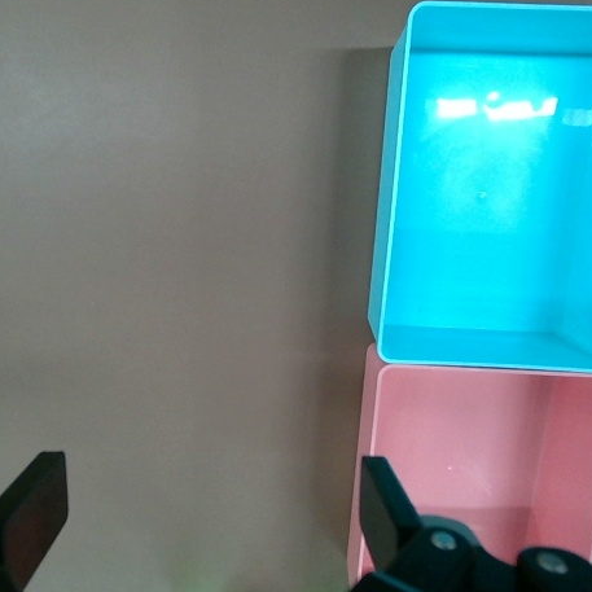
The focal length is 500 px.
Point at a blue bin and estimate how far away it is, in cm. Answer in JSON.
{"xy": [522, 176], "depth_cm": 53.3}
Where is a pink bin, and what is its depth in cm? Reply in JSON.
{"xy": [504, 452], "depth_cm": 59.4}
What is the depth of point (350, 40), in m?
0.51
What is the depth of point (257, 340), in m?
0.58
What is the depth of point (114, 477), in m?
0.62
